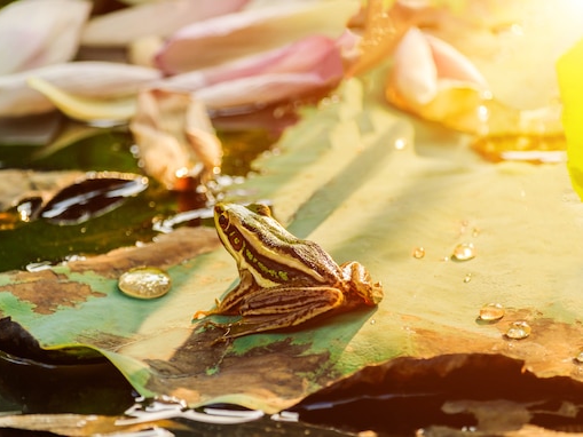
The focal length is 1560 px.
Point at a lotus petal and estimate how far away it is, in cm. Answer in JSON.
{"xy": [14, 96], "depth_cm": 53.7}
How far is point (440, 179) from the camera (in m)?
0.456
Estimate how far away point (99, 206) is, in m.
0.467
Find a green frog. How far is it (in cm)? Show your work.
Location: (283, 276)
Opposite edges: (217, 230), (372, 306)
Span in pixels = √((372 - 217)² + (306 - 230)²) = 173 px
Actual span ≈ 4.1 cm
Depth = focal length × actual span / span in pixels = 1560 × 4.1 / 173 = 37.0 cm
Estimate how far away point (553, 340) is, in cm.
35.5
